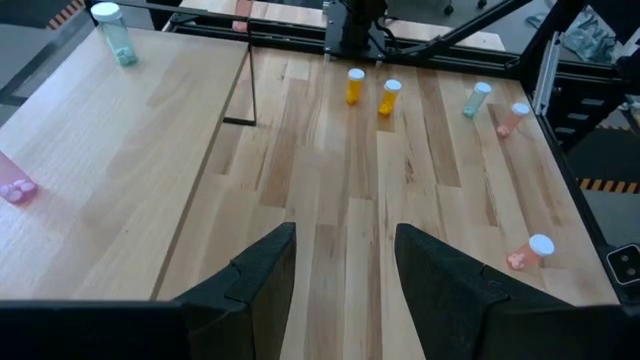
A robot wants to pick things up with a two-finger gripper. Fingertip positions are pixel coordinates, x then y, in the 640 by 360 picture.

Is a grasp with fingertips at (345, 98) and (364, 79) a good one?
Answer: Yes

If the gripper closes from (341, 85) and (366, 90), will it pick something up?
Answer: Yes

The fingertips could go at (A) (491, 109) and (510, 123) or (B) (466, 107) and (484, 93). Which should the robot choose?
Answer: B

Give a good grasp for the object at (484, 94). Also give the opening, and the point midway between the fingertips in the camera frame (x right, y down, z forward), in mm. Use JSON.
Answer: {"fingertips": [[469, 92], [483, 108]], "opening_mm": 46, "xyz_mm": [281, -150, 587]}

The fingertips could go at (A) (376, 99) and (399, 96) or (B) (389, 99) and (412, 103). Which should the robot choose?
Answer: A

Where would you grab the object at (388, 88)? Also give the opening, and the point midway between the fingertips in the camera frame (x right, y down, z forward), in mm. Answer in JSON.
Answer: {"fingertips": [[376, 94], [401, 102]], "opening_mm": 45, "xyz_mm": [118, -148, 567]}

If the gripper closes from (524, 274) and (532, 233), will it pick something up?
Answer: Yes

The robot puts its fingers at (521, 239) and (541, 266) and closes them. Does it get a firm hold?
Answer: Yes

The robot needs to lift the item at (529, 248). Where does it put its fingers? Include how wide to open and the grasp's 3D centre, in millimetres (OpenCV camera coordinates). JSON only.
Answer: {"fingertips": [[515, 238], [542, 269]], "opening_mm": 47, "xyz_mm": [266, 92, 412]}

